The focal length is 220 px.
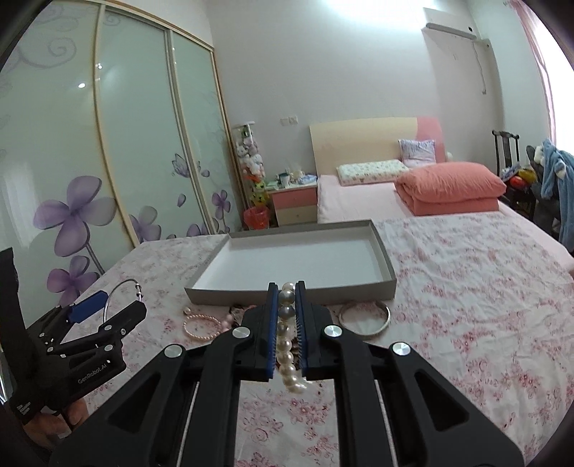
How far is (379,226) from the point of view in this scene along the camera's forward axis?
18.67 inches

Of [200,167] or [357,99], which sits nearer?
[200,167]

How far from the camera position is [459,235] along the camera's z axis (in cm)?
36.2

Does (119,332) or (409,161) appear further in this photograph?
(409,161)

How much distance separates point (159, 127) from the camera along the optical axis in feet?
3.995

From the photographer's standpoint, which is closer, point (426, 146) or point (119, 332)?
point (119, 332)

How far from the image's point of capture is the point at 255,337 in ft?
0.241

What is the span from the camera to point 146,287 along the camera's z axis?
41.0 centimetres

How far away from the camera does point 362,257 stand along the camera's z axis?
380mm

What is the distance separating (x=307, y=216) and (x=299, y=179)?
0.373m

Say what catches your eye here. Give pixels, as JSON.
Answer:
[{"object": "white pearl bracelet", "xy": [287, 356]}]

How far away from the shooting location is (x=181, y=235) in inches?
56.74

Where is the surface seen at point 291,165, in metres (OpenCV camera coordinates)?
(0.057, -0.734, 2.319)

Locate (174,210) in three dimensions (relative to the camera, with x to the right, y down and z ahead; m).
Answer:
(-0.776, -0.155, 1.396)

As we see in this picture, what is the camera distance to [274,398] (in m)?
0.180

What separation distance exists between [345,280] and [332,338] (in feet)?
0.916

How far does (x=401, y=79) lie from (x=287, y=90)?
1259 millimetres

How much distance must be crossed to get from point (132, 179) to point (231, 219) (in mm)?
1245
